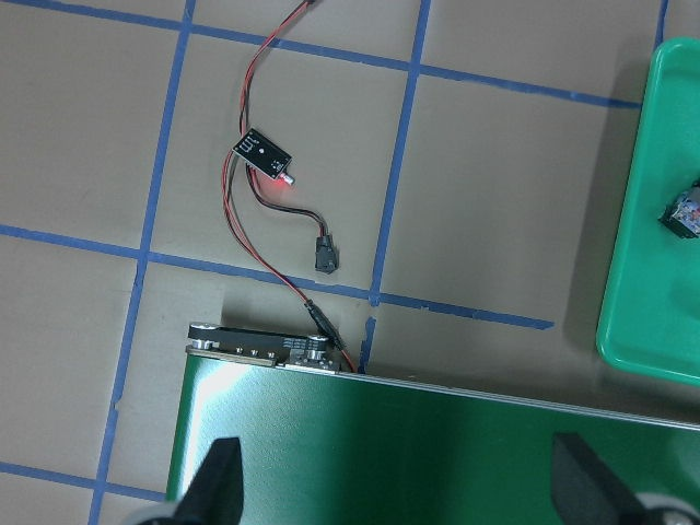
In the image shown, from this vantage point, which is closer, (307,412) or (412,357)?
(307,412)

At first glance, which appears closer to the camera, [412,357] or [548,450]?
[548,450]

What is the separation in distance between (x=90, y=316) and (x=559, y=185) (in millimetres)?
501

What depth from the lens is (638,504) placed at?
111mm

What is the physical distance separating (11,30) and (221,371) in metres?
0.425

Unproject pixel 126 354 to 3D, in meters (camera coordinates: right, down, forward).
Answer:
(-0.232, 0.093, 0.519)

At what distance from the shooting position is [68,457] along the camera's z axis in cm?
51.6

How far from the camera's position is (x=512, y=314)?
1.710 ft

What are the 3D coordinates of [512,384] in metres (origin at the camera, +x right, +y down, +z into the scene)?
(0.163, 0.123, 0.519)

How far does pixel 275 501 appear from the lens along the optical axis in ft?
1.444

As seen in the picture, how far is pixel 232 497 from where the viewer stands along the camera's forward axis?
13.5 centimetres

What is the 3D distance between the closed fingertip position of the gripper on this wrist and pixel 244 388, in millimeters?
307

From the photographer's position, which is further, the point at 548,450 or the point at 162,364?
the point at 162,364

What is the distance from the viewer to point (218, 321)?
520 mm

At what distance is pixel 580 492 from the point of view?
0.125 m

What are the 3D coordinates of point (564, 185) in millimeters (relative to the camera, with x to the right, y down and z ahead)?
(219, -82, 525)

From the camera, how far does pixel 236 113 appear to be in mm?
526

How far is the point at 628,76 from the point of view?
52.8 cm

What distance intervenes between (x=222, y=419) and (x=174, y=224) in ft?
0.675

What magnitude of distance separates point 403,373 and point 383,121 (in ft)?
0.854

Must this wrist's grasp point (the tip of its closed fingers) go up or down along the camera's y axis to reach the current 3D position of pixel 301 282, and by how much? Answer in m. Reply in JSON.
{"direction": "up", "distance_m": 0.039}

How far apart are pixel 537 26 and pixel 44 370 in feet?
2.039

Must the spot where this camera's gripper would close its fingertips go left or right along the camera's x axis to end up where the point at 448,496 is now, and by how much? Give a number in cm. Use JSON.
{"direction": "right", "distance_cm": 7.1}

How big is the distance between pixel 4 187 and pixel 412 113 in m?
0.430

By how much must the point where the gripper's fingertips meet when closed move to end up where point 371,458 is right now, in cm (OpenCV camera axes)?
(0.4, 11.2, 28.1)
